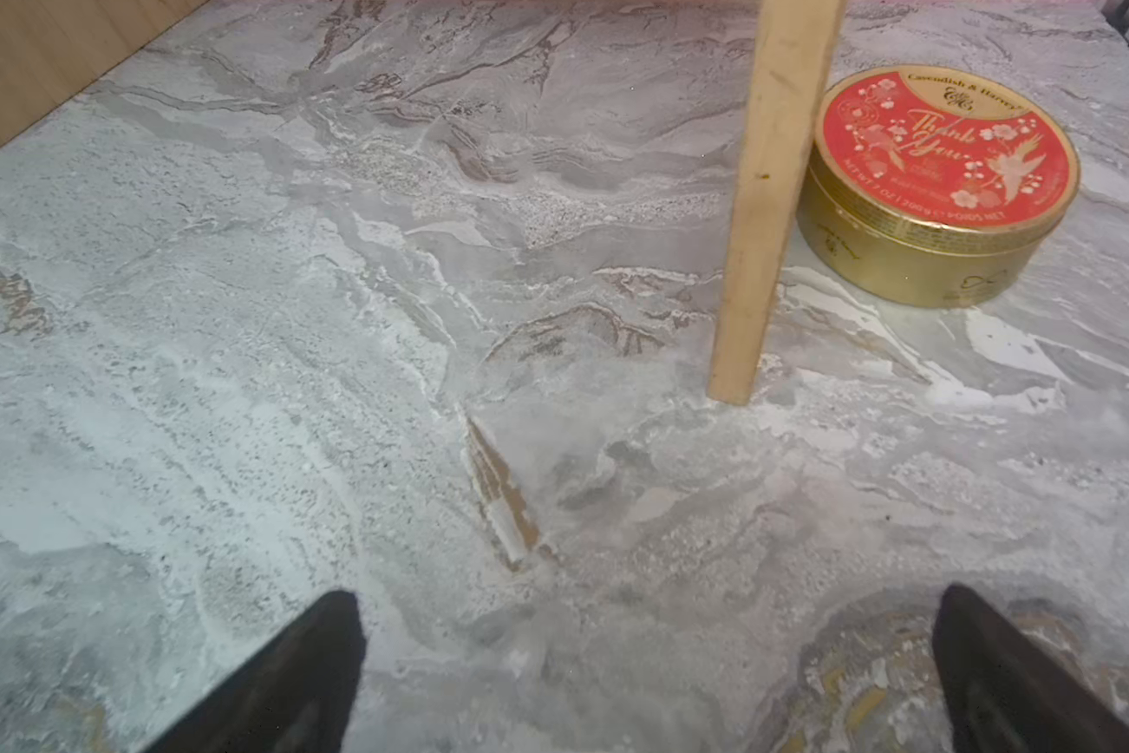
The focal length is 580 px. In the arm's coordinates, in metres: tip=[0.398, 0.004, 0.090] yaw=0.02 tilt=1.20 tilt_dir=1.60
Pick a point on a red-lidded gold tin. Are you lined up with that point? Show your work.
Red-lidded gold tin: pixel (945, 172)
Where the gripper would land if lowered straight down: (643, 709)
Offset right in the image: about 0.111 m
Offset up in the image: about 0.150 m
Image right, in the arm's axes = (cos(yaw), sin(yaw)) = (cos(0.02), sin(0.02)) = (1.000, 0.020)
Image up, in the arm's axes = (-sin(yaw), cos(yaw)) = (-0.020, 1.000)
Move = offset right * image right + offset up * image up = 0.111 * (1.000, 0.020) + 0.150 * (-0.020, 1.000) = (0.108, 0.152) m
New position = tip + move = (0.398, 0.004) + (0.108, 0.152) = (0.506, 0.156) m
Length of the move = sqrt(0.108^2 + 0.152^2) = 0.186 m
Lined up (within 0.02 m)? 0.186 >= 0.02, so no
